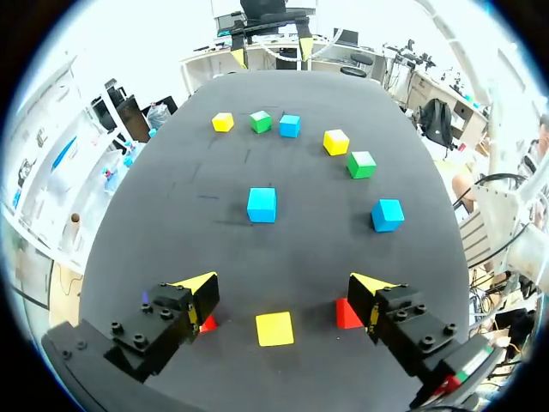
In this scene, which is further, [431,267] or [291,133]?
[291,133]

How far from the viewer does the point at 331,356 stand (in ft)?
0.446

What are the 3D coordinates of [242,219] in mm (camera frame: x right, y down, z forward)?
(-51, 12, 225)

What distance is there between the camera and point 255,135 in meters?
0.317

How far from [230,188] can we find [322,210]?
13.2 centimetres

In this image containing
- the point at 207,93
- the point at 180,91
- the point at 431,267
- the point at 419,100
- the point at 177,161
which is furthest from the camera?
the point at 180,91

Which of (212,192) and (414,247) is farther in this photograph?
(212,192)

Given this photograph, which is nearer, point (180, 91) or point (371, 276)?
point (371, 276)

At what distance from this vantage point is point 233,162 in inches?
11.00

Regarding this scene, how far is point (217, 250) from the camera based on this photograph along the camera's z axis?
20.4cm

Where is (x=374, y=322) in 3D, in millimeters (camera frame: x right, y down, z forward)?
(43, 53, 64)

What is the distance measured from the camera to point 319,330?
153 millimetres

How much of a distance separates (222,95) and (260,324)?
1.856 ft

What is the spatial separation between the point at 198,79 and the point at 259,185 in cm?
327.4

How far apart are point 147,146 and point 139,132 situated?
1.439m

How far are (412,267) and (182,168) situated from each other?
389 millimetres

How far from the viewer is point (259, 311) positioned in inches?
6.57

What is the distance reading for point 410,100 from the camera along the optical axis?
4.538 feet

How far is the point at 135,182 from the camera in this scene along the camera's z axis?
0.275 m

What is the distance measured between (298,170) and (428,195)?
0.232m

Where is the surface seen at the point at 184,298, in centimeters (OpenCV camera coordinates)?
(-4.2, 3.8, 6.2)

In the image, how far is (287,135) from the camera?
0.998ft

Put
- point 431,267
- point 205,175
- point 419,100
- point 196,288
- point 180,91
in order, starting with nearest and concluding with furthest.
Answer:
point 196,288 < point 431,267 < point 205,175 < point 419,100 < point 180,91
